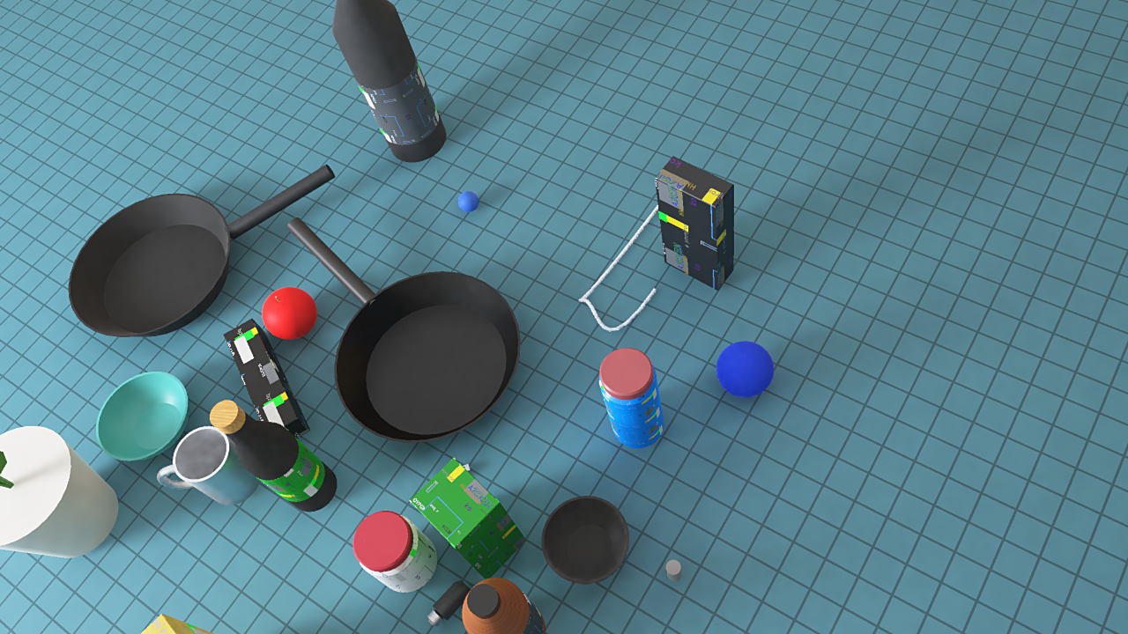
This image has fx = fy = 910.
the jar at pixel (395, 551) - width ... 6.7 cm
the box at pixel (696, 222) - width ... 9.2 cm
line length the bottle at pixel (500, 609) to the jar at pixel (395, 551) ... 14.9 cm
